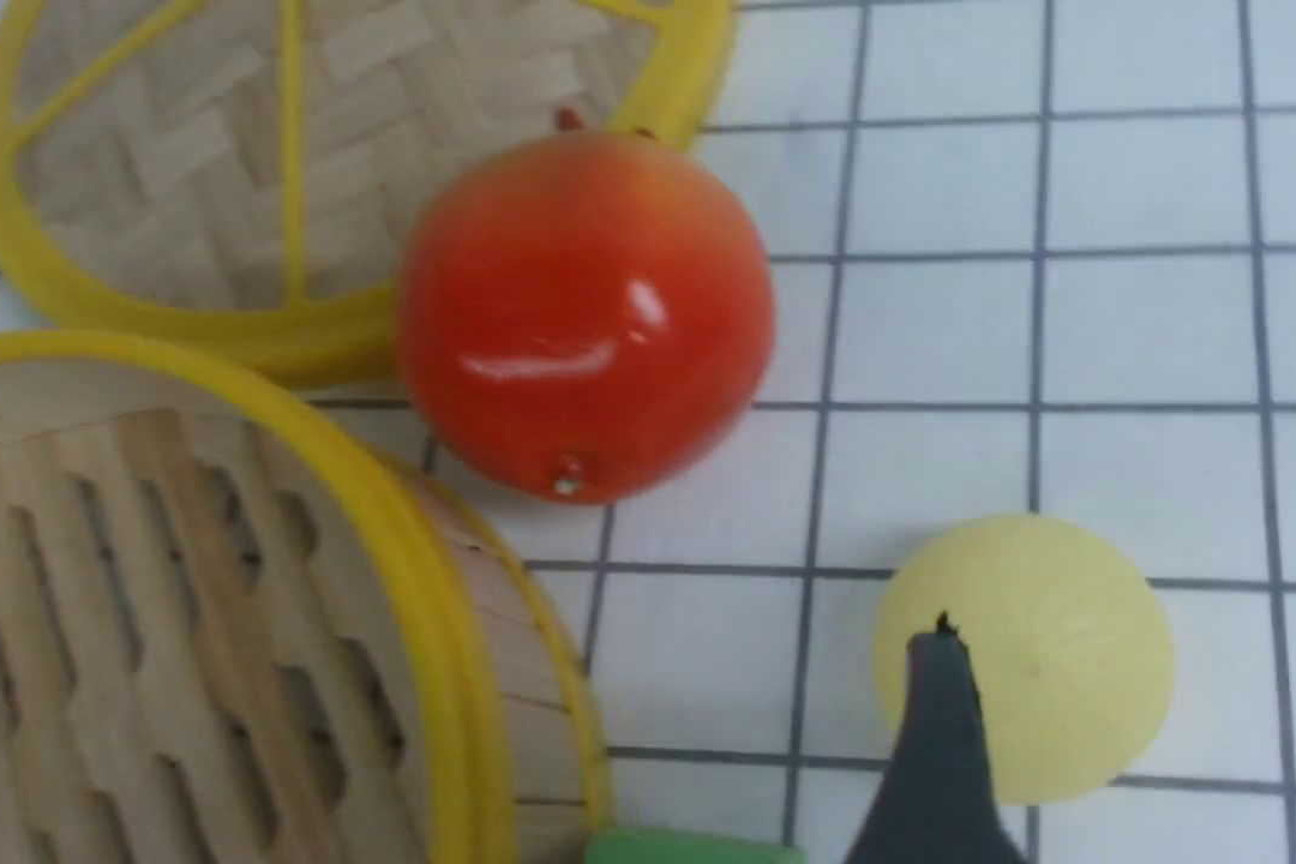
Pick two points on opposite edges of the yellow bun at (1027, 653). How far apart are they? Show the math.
Actual span ≈ 5.5 cm
Opposite edges: (901, 568), (1152, 737)
Apparent span = √((1152 - 901)² + (737 - 568)²) = 303 px
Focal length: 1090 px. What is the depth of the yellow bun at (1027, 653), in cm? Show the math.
Depth = focal length · actual span / apparent span = 1090 · 5.5 / 303 = 19.8 cm
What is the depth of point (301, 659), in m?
0.234
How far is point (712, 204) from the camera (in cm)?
22.2
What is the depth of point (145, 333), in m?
0.276
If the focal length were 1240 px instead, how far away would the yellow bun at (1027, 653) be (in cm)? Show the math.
Depth = focal length · actual span / apparent span = 1240 · 5.5 / 303 = 22.5 cm
